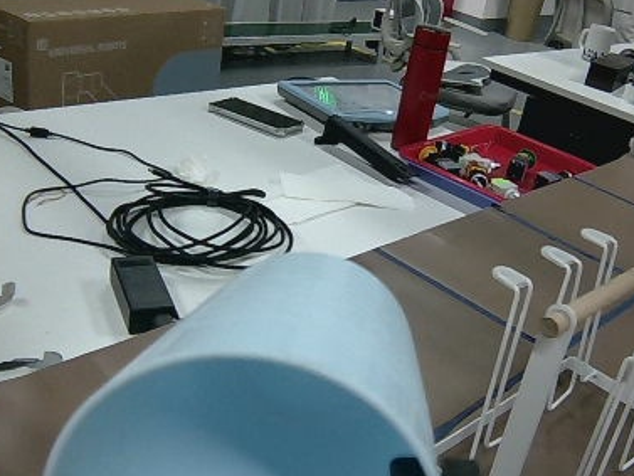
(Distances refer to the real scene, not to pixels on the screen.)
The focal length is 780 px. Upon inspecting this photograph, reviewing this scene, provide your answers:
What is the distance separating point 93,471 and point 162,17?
3095 millimetres

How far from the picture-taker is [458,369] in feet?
2.296

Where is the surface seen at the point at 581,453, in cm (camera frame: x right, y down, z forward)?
(21.3, 17.4, 61.6)

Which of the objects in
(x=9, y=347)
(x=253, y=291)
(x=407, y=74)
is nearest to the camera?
(x=253, y=291)

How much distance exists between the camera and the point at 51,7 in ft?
9.426

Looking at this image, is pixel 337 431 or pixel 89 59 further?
pixel 89 59

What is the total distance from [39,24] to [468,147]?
1.850 m

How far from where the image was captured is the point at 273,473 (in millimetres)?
212

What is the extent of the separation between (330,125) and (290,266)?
1170 millimetres

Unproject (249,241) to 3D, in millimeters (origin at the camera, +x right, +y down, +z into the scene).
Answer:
(-84, 4, 993)

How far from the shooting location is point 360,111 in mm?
1456

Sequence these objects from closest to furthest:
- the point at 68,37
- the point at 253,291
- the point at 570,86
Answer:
1. the point at 253,291
2. the point at 570,86
3. the point at 68,37

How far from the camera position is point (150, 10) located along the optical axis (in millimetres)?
3075

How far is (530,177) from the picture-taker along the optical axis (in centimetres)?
132.2

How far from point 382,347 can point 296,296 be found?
2.5 cm

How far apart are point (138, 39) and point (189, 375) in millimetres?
3010

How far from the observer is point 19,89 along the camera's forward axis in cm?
280.3

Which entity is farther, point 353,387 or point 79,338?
point 79,338

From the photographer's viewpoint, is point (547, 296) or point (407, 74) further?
point (407, 74)

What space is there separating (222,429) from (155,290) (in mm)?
630

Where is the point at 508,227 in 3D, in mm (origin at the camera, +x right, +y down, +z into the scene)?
(248, -13, 992)

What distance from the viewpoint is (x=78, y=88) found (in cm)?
291.9

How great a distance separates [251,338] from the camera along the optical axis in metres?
0.161
